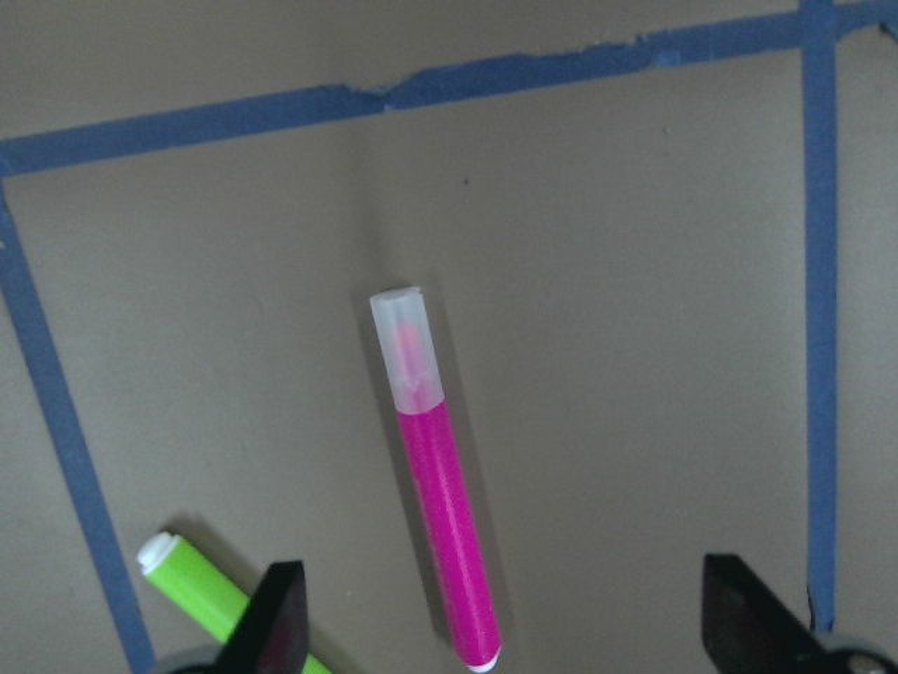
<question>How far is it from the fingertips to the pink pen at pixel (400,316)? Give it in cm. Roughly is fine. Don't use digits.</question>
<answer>seven centimetres</answer>
